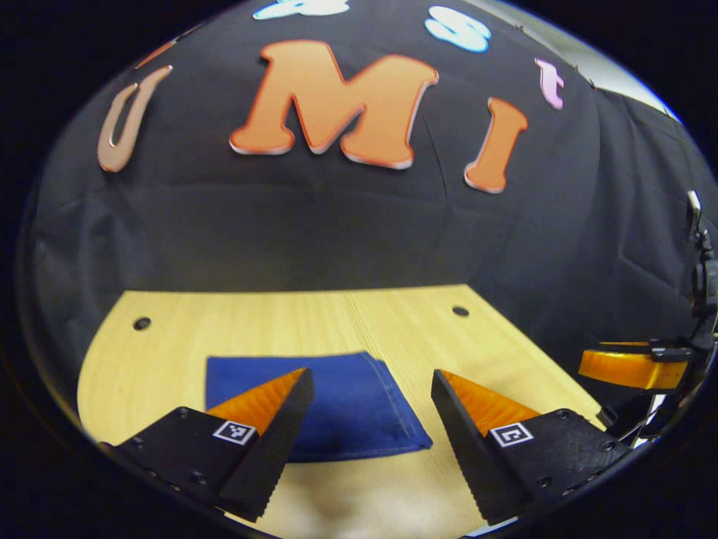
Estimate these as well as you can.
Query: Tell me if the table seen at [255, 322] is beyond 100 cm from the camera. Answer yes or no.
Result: no
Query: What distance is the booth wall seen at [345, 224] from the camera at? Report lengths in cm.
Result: It's 52.3 cm away.
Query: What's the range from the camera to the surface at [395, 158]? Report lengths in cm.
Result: About 43.2 cm.
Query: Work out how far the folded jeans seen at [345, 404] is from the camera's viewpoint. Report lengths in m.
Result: Its depth is about 0.334 m.
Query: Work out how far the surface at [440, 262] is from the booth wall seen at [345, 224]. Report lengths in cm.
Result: 31.7 cm or so.
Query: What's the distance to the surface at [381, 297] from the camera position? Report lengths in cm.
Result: Maybe 67.1 cm.
